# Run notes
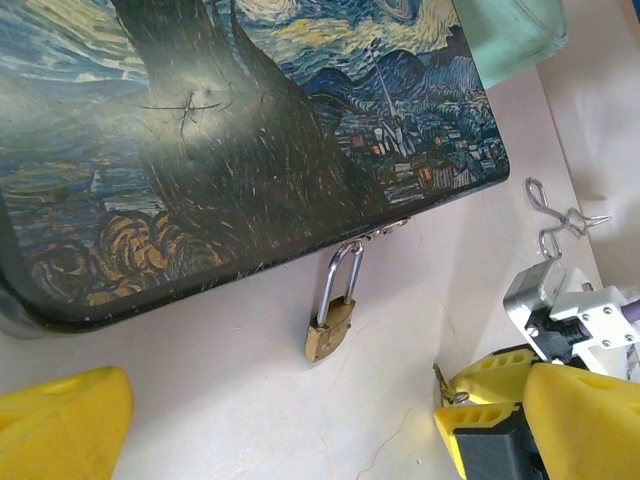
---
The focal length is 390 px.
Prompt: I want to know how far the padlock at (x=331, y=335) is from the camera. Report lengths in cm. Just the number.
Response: 20.0

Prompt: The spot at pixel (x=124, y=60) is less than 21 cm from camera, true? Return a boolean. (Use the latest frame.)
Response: true

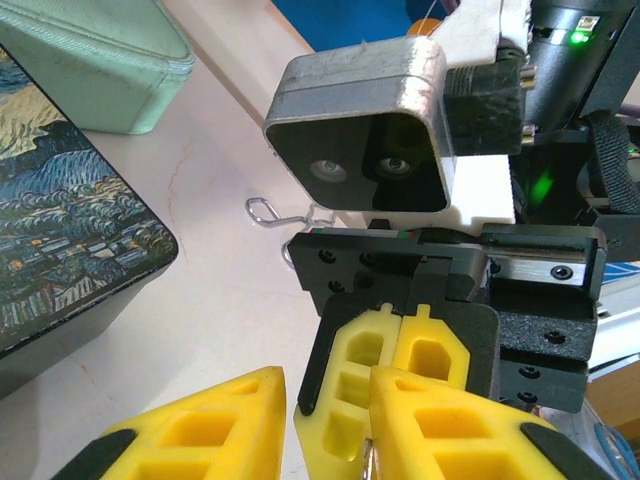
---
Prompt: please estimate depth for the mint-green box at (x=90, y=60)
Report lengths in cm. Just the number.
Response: 27.5

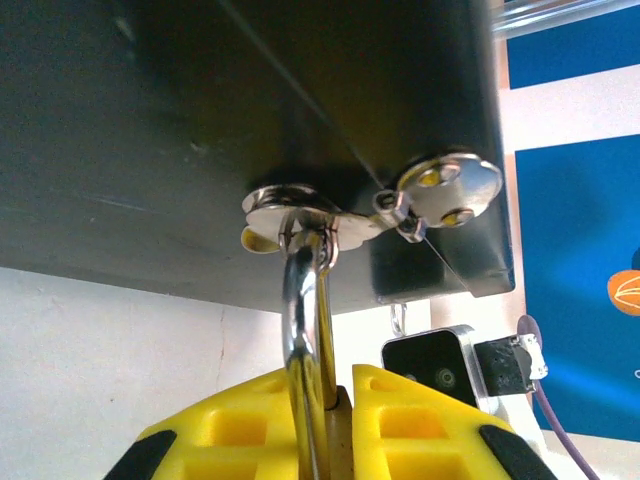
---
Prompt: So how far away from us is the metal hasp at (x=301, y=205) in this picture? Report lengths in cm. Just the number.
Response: 6.8

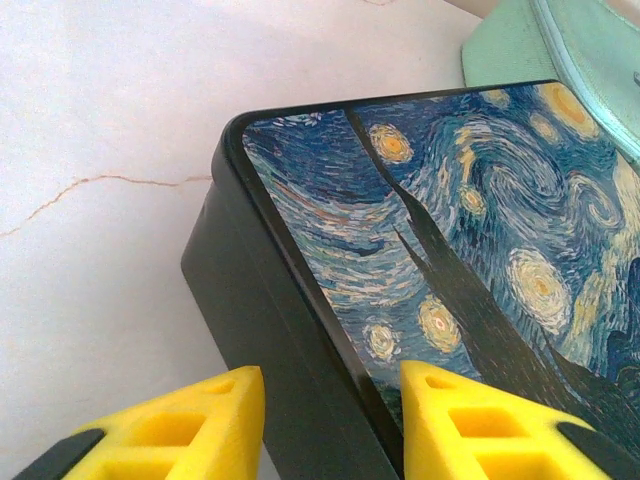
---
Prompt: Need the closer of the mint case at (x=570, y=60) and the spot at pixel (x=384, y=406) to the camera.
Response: spot at pixel (x=384, y=406)

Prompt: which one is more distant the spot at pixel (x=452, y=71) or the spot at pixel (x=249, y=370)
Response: spot at pixel (x=452, y=71)

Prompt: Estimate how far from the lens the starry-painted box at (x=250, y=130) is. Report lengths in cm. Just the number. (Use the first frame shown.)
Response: 11.2

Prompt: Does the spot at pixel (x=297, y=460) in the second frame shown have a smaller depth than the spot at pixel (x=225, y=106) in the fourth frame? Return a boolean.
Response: false

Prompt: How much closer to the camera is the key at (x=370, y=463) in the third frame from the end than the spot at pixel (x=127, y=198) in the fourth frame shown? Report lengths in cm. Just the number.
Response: 7.9

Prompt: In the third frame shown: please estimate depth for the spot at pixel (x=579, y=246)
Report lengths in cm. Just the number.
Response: 56.7

